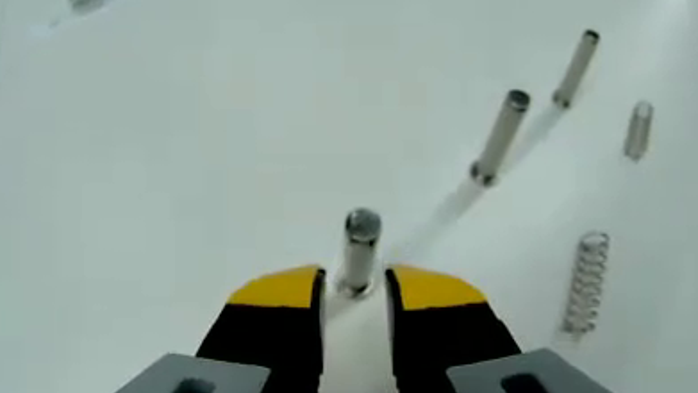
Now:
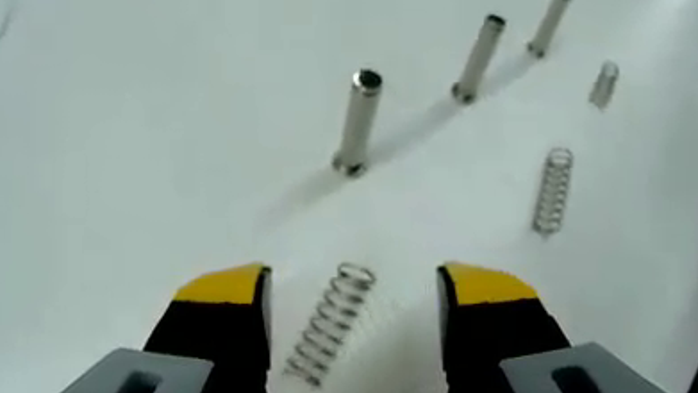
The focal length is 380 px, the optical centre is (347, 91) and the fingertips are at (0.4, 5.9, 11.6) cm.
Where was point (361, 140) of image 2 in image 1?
[364, 269]
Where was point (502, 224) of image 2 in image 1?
[533, 324]
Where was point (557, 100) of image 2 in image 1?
[588, 158]
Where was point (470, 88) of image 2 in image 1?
[490, 170]
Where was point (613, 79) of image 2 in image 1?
[647, 121]
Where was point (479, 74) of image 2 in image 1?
[500, 155]
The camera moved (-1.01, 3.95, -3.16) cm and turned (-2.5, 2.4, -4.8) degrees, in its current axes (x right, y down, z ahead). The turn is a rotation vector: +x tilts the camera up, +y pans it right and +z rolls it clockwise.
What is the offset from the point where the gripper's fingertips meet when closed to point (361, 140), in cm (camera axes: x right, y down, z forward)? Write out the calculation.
Same point in image 1: (364, 269)
Lens distortion: too large to triangulate
Depth ≈ 16.1 cm
Right of the camera = (x − centre x) × depth ÷ focal length = (361 − 347) × 16.1 ÷ 380 = 0.6 cm
Down from the camera = (y − centre y) × depth ÷ focal length = (140 − 91) × 16.1 ÷ 380 = 2.1 cm
Offset = (right, down, depth) − fingertips = (0.6, 2.1, 16.1) − (0.4, 5.9, 11.6) = (0.2, -3.8, 4.5) cm
Would closing now pinch that exact spot? no
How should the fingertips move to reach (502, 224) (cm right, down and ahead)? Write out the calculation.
Same point in image 1: (533, 324)
Lens distortion: too large to triangulate
Depth ≈ 16.7 cm
Right of the camera ≈ 7.6 cm
Down from the camera ≈ 6.5 cm
Offset = (right, down, depth) − fingertips = (7.6, 6.5, 16.7) − (0.4, 5.9, 11.6) = (7.2, 0.6, 5.1) cm
Would closing now pinch that exact spot? no
